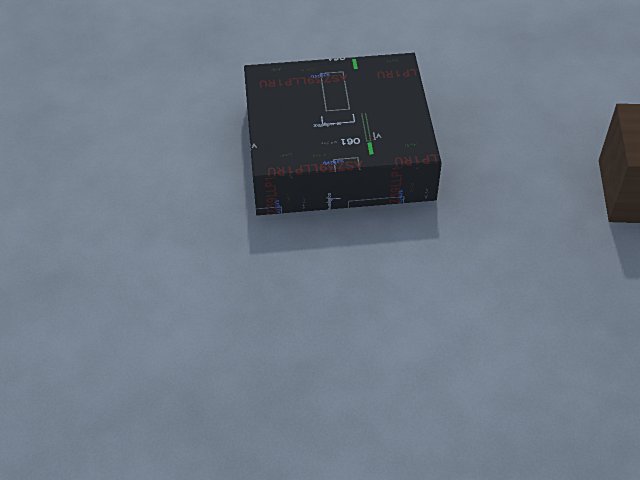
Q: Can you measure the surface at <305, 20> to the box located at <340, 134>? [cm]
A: approx 11.9 centimeters
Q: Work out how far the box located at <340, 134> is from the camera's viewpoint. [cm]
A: It's about 45.1 centimeters away.
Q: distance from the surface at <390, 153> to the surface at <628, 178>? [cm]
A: I get 10.5 centimeters.
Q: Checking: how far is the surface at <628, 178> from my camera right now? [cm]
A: 43.0 centimeters, roughly.
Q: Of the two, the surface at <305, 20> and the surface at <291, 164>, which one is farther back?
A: The surface at <305, 20>, it's more distant.
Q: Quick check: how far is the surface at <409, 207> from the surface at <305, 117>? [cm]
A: About 6.4 centimeters, straight-line.
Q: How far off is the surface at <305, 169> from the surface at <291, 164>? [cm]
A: ~0.7 centimeters
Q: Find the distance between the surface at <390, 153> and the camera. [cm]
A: Roughly 44.4 centimeters from the viewpoint.
